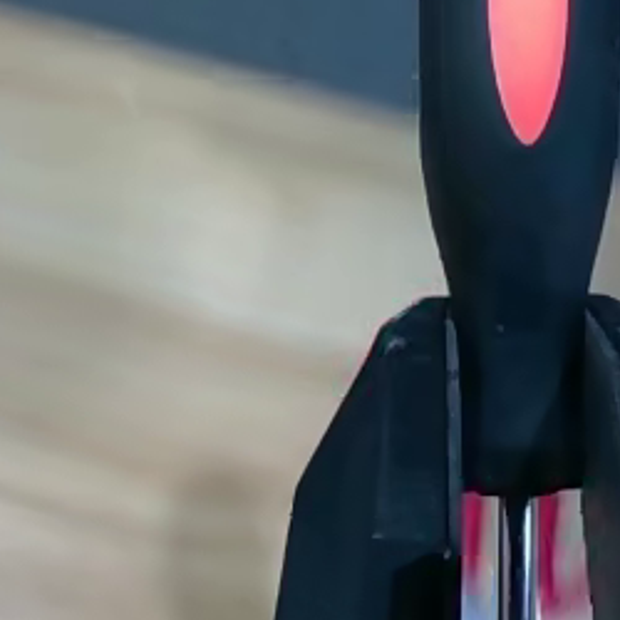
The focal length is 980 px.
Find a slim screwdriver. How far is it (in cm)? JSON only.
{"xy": [517, 55], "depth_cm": 11.0}
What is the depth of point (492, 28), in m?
0.11
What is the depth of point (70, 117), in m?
0.34
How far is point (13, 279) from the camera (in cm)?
30.3
